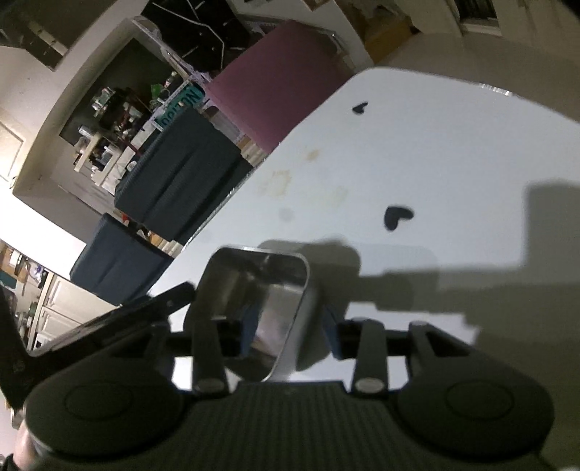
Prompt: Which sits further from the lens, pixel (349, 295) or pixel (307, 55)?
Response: Pixel (307, 55).

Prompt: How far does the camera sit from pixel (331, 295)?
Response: Around 20.6 cm.

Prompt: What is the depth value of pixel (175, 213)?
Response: Around 79.6 cm.

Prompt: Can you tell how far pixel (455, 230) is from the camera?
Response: Around 16.7 cm.

